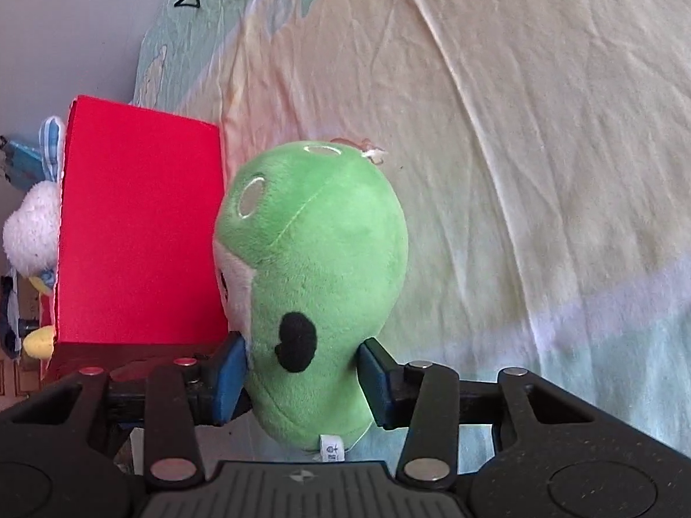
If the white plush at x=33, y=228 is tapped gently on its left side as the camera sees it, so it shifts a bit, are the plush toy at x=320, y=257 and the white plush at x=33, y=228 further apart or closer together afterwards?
closer together
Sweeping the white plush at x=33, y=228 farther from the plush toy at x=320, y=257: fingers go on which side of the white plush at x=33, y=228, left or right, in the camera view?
right
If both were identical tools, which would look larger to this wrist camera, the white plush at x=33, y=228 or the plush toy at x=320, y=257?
the plush toy
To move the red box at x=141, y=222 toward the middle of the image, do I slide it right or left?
right
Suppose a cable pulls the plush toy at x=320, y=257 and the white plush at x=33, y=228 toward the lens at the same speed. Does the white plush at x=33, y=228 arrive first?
no
